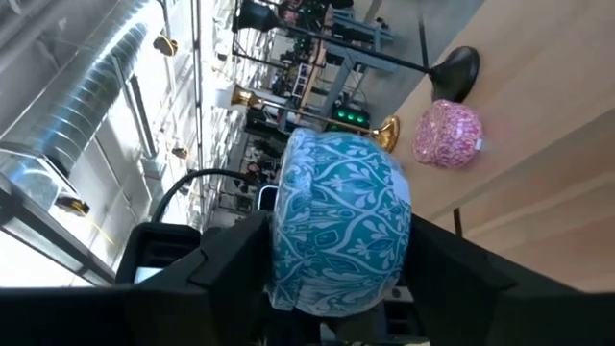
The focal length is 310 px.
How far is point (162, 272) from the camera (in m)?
0.064
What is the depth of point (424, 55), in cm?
270.6
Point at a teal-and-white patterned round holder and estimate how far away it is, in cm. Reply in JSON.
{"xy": [342, 212], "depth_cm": 8.5}
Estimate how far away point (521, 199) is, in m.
0.392
